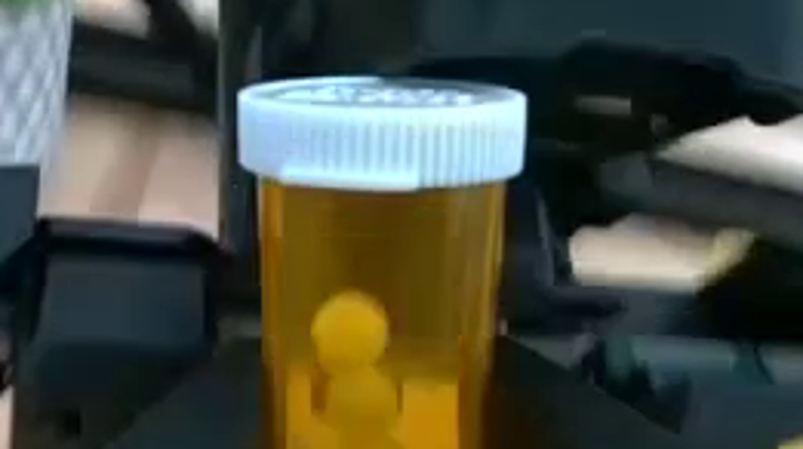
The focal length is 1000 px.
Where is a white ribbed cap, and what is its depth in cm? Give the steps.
Position in the image: (339, 133)
Edges: (238, 133), (524, 133)
Span in the image = 524 - 238 = 286 px
Actual span ≈ 2.5 cm
Distance = focal length * actual span / span in the image = 1000 * 2.5 / 286 = 8.7 cm
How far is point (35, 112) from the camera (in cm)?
48.0
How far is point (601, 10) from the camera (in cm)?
10.3
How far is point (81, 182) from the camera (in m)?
0.543
